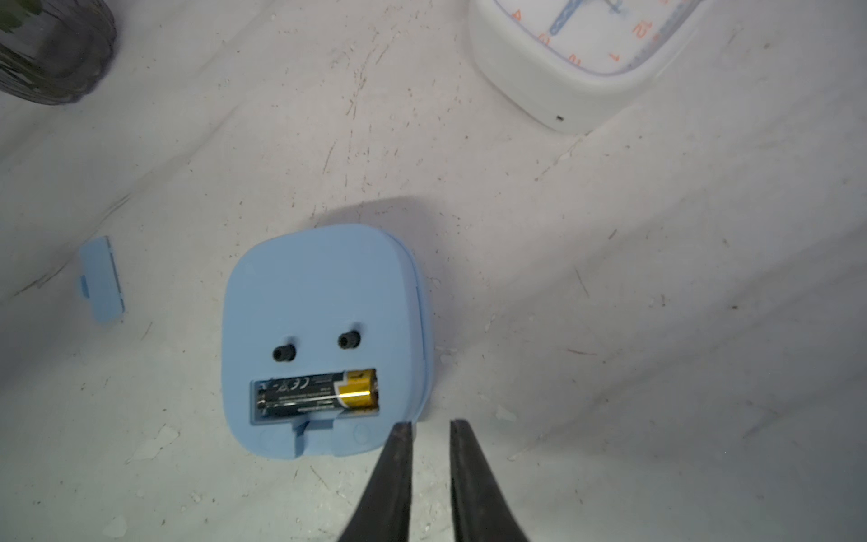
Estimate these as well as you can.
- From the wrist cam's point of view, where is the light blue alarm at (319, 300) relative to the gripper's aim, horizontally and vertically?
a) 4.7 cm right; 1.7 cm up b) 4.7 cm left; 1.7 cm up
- b
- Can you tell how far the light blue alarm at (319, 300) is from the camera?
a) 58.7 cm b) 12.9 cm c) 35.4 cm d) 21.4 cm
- b
